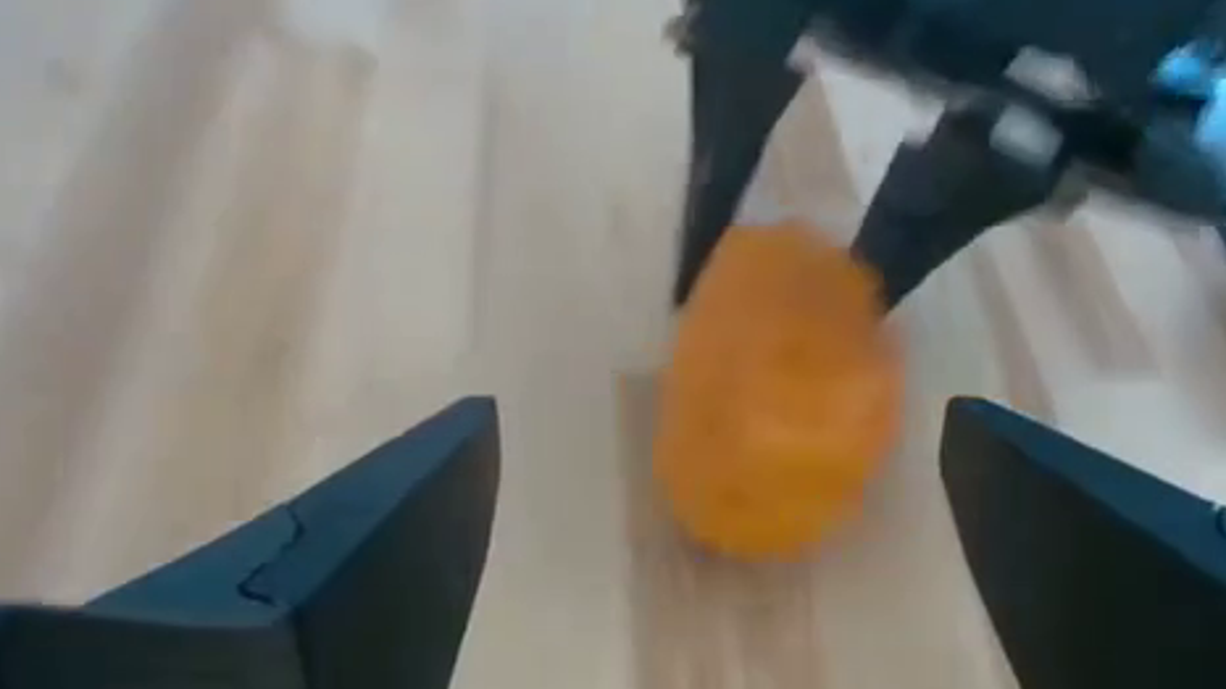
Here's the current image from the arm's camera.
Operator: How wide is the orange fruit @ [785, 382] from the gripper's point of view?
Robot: Approximately 0.053 m.
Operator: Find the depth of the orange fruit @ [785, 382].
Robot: Approximately 0.190 m.
